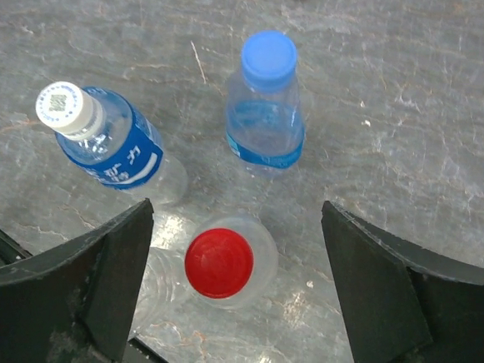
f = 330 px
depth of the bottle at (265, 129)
about 241mm
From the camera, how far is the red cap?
about 147mm
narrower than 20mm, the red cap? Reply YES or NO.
NO
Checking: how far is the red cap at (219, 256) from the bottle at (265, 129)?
about 119mm
